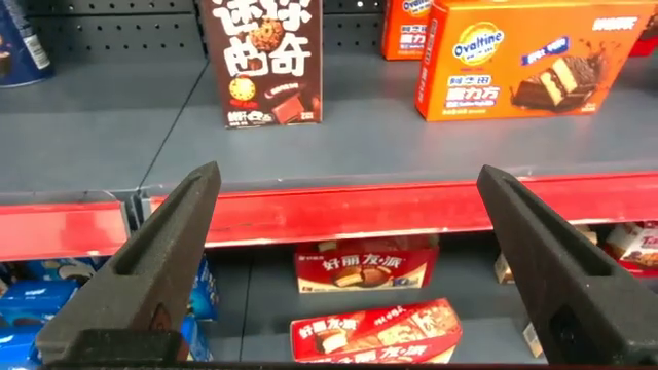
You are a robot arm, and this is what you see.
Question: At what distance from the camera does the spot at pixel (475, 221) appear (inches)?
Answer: 10.7 inches

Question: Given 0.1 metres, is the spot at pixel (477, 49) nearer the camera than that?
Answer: no

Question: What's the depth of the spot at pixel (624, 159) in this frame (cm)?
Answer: 27.4 centimetres

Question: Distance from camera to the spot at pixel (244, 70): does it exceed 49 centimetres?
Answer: no

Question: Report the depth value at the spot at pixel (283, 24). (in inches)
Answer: 10.1 inches

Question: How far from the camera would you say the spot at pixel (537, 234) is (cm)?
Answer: 8.9 centimetres

